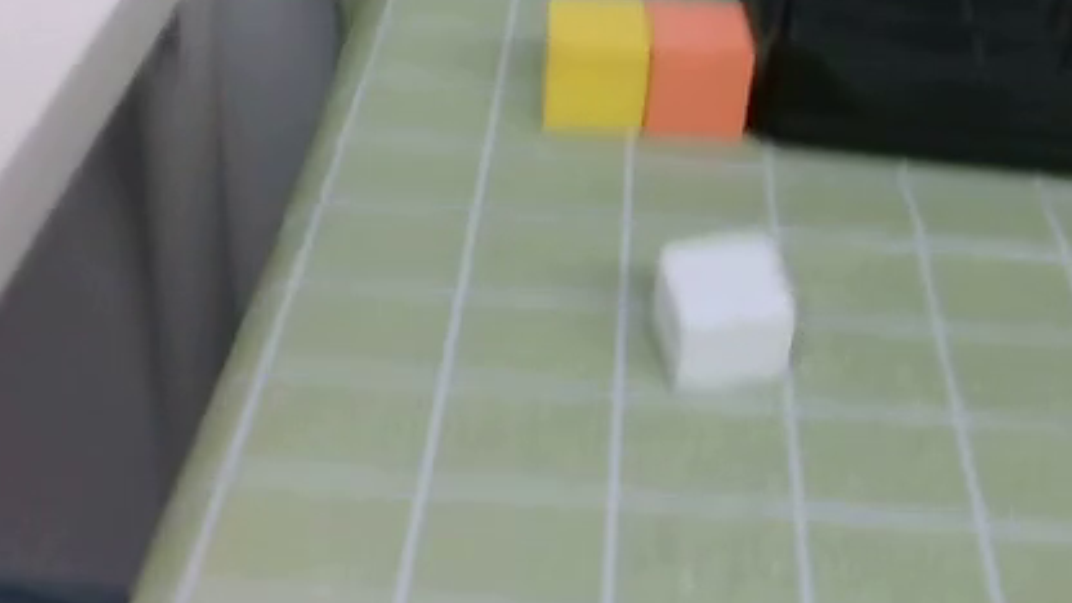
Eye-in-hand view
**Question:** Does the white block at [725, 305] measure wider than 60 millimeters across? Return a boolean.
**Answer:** false

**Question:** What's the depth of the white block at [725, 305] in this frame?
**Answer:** around 42.5 centimeters

